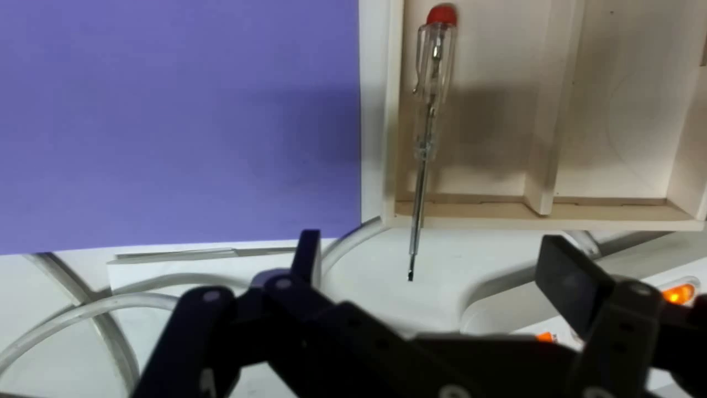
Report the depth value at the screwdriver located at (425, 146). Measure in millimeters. Roughly 213 millimeters.
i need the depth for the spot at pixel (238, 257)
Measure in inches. Roughly 9.9 inches.
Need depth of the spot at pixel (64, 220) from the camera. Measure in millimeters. Roughly 241 millimeters.
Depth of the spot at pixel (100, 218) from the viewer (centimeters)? Roughly 24.2 centimeters.
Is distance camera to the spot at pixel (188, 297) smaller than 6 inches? Yep.
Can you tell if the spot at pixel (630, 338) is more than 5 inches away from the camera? Nope.
